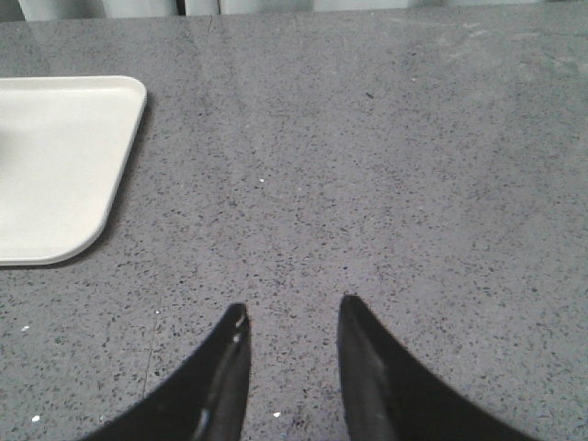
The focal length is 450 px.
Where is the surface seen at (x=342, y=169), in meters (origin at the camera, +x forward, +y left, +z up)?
(0.367, -0.041, 0.033)

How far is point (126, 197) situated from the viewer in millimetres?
349

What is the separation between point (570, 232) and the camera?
12.46 inches

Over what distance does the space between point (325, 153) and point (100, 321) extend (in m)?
0.21

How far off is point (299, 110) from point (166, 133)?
0.12 meters

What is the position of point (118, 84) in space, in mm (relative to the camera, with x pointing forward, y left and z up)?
(442, 168, 121)

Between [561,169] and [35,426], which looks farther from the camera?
[561,169]

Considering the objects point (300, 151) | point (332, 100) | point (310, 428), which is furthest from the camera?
point (332, 100)

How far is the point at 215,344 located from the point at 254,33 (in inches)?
19.81

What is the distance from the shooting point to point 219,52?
503 millimetres

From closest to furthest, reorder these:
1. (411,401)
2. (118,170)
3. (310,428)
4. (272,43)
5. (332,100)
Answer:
(411,401) < (310,428) < (118,170) < (332,100) < (272,43)

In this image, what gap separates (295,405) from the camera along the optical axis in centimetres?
24.0

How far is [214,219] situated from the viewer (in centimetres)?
33.2

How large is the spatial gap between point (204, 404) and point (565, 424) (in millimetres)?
236

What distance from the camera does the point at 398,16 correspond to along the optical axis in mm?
557

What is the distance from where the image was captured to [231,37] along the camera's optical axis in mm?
528

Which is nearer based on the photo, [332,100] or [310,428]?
[310,428]

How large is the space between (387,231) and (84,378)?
0.688ft

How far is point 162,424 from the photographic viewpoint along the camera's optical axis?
0.211 ft

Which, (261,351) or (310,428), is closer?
(310,428)

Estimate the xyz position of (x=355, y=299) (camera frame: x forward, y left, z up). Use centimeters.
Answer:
(11.4, -1.6, -2.3)

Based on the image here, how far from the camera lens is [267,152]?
0.38 metres

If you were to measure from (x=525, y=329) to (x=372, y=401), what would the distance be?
23.0 centimetres
